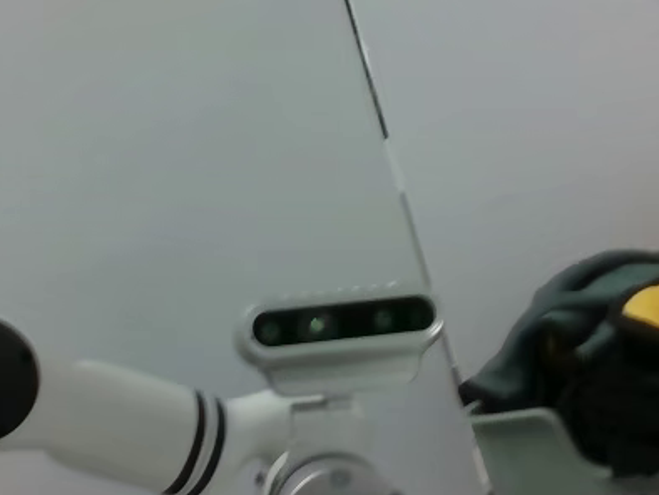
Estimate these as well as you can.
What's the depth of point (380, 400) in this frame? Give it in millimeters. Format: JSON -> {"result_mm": 760}
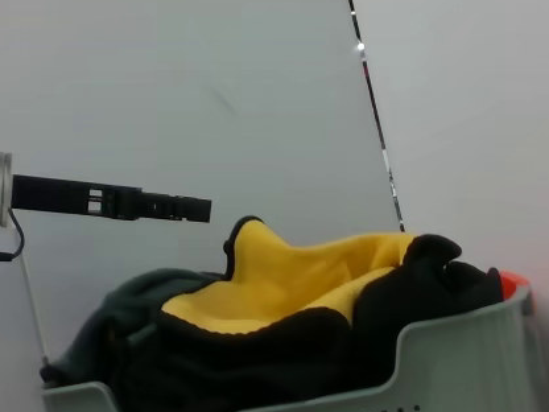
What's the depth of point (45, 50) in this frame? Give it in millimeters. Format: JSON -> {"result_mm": 751}
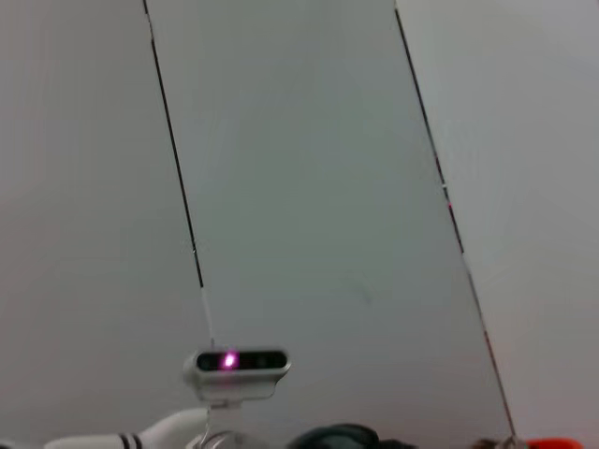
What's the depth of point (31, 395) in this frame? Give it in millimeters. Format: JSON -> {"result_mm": 716}
